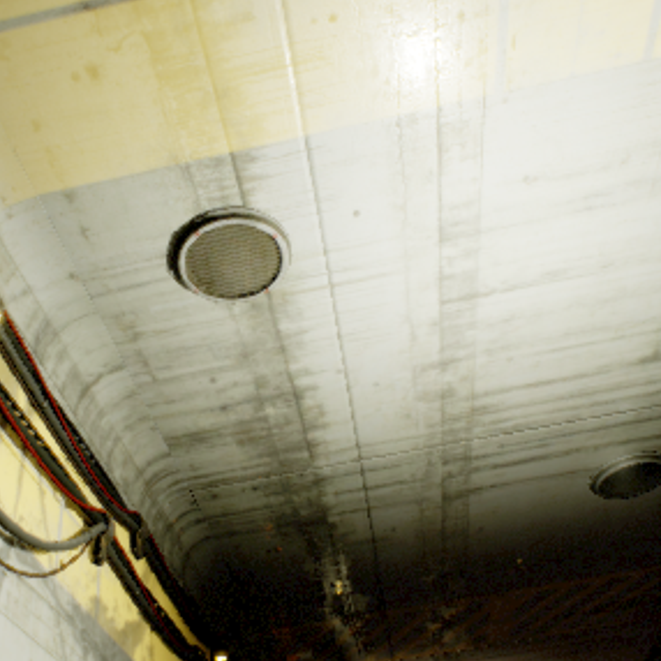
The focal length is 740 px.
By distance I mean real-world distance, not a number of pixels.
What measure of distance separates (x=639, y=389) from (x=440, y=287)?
8.59 ft

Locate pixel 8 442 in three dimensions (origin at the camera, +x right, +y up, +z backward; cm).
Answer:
(-199, -69, -434)

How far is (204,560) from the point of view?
27.3ft

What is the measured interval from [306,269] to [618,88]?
228cm

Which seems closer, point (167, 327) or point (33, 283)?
point (33, 283)

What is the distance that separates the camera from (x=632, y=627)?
1205 cm

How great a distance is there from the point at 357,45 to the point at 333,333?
2.37m

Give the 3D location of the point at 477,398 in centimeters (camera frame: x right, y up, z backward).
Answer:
(131, -64, -693)

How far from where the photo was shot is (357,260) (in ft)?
17.9

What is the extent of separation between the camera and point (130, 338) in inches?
223

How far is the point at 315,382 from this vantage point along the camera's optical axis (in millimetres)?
6396

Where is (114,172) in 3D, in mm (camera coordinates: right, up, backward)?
(-1373, 987, -4578)

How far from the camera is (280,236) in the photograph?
5.06m

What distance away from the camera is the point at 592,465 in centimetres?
812

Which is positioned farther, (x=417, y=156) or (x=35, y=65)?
(x=417, y=156)

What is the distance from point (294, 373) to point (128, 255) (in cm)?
185

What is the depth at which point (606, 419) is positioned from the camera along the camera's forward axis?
295 inches

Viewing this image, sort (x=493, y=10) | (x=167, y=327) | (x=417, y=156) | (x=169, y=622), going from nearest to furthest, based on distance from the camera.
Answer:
(x=493, y=10), (x=417, y=156), (x=167, y=327), (x=169, y=622)

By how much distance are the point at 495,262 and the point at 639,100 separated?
141cm

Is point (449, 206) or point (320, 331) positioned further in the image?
point (320, 331)

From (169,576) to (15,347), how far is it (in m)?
3.46

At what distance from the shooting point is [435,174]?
16.5 ft

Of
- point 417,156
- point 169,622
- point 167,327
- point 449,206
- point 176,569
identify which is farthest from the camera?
point 176,569
